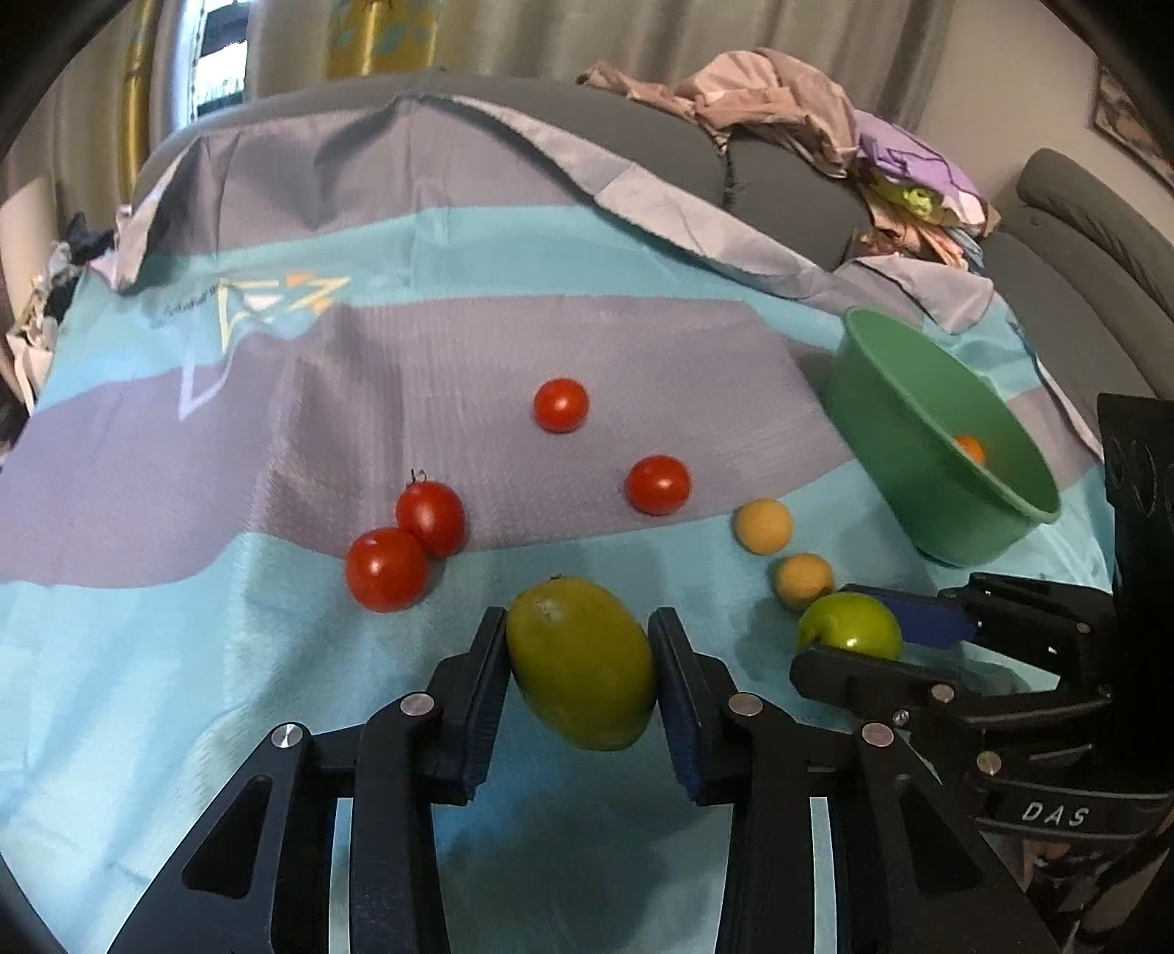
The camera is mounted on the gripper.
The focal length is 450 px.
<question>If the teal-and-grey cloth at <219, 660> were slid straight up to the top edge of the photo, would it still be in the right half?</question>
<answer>no</answer>
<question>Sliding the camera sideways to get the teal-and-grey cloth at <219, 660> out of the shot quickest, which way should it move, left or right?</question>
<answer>right</answer>
